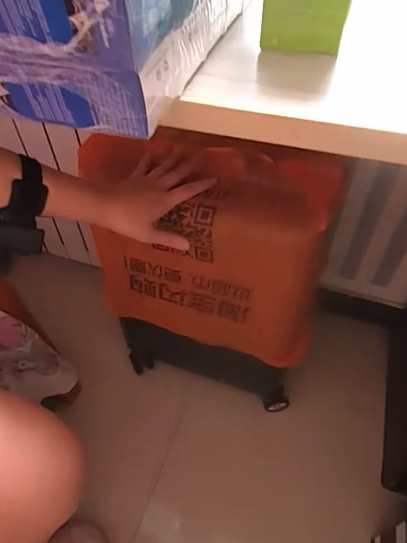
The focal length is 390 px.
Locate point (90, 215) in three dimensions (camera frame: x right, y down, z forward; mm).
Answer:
(-136, -67, 470)

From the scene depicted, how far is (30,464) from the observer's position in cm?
37.9

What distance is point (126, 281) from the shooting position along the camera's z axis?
75.5cm

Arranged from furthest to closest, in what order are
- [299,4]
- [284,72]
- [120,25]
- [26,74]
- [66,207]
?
[66,207] > [284,72] > [299,4] > [26,74] > [120,25]

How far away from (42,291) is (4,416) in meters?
0.817

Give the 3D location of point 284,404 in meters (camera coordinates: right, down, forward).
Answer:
(0.184, 0.301, 0.882)

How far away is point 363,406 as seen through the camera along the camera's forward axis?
1.025m

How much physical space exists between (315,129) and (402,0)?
0.868 feet

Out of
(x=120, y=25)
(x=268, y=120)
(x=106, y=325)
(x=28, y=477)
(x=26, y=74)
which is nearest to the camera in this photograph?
(x=120, y=25)

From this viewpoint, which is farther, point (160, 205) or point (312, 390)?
point (312, 390)

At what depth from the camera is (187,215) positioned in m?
0.544

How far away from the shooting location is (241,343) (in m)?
0.727

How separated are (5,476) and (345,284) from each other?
2.804ft

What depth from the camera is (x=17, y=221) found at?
440mm

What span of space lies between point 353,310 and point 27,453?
3.038 feet

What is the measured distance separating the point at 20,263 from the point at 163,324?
63.1 centimetres

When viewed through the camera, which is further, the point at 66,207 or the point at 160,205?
the point at 160,205

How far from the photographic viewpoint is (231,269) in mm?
577

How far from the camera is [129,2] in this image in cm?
15.8

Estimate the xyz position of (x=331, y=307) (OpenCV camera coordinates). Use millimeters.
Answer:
(369, 105, 1125)

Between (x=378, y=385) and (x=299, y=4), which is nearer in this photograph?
(x=299, y=4)

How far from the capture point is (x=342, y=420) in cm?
104.2

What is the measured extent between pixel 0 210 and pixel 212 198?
0.263 m
